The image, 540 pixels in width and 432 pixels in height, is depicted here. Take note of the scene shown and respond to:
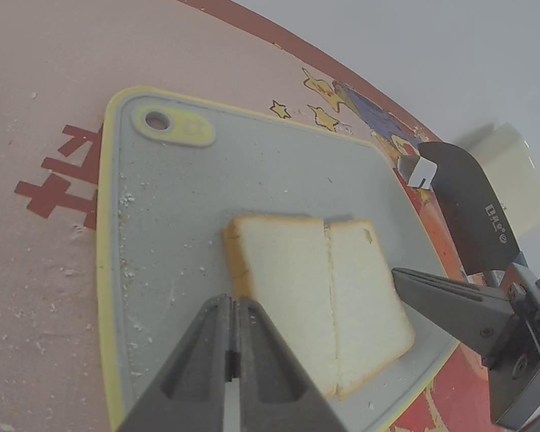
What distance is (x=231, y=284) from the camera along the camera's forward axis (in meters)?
0.106

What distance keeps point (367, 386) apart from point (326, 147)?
0.543ft

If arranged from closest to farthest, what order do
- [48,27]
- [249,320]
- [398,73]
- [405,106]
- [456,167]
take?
[249,320], [48,27], [456,167], [398,73], [405,106]

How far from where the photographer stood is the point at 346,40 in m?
0.381

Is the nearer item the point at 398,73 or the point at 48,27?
the point at 48,27

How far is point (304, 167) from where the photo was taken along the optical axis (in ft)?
0.579

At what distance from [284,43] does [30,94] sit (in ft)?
1.043

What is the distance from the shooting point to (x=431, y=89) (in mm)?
471

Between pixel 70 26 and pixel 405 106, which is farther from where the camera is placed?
pixel 405 106

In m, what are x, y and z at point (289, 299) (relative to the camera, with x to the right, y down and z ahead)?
(0.008, 0.032, 0.102)

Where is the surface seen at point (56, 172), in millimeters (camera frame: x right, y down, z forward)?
(-85, -15, 83)

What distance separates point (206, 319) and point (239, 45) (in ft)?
0.838

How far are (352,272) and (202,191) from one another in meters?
0.082

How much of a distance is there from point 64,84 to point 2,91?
0.033m

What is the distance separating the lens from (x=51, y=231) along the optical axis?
74 millimetres

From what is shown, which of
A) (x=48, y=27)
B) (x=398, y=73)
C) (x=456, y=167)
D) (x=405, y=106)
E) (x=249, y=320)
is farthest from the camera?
(x=405, y=106)

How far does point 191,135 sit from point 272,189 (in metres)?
0.054

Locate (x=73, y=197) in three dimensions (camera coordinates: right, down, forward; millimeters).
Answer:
(-75, -5, 84)

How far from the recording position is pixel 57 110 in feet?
0.302

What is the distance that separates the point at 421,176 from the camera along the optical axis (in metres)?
0.279

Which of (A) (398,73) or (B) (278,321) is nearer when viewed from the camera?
(B) (278,321)

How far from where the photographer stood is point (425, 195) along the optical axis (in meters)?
0.296

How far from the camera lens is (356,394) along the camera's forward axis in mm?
113
